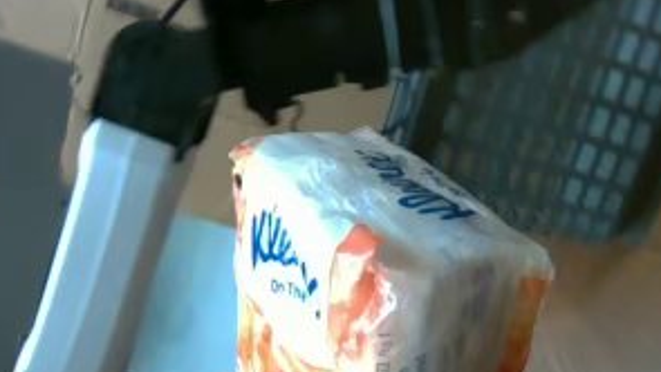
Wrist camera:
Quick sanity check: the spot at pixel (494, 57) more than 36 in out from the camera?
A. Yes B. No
B
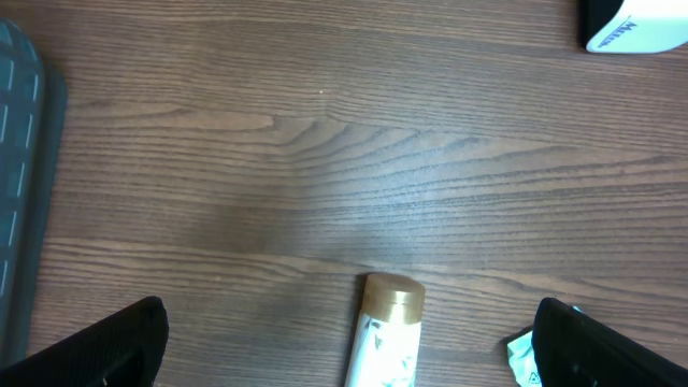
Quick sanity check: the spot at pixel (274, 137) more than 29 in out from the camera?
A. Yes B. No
B
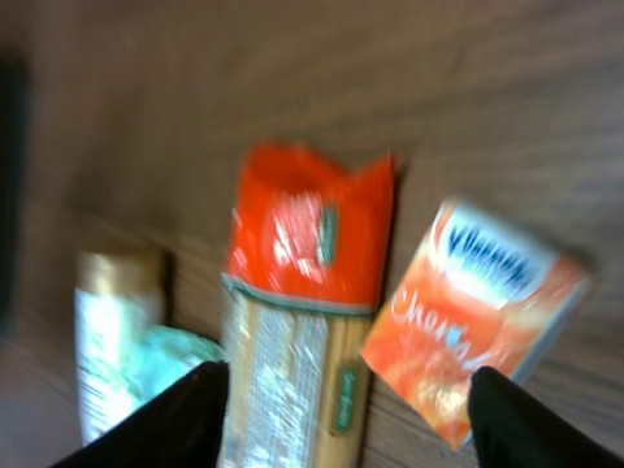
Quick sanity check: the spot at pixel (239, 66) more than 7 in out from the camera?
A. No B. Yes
B
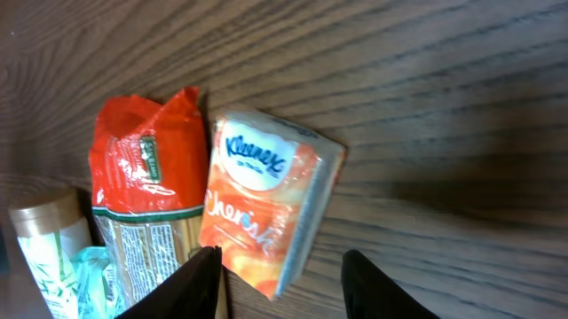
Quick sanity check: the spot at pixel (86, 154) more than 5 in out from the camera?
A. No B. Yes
B
